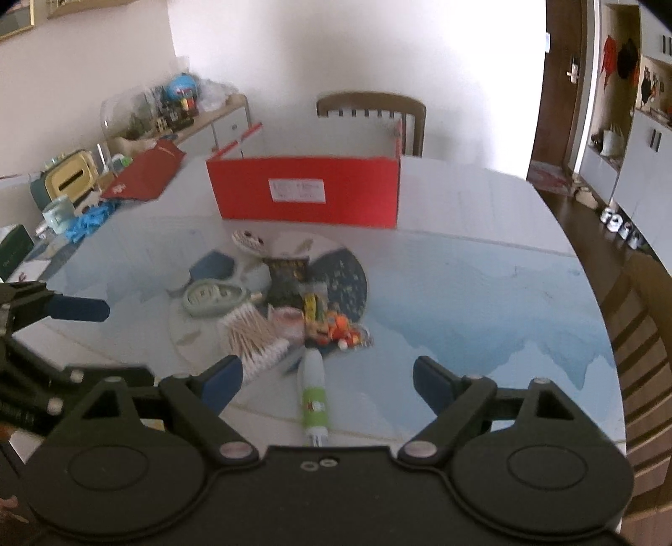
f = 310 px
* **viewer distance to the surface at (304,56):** 103.0 centimetres.
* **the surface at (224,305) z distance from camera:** 33.2 centimetres.
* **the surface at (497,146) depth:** 111.6 centimetres.
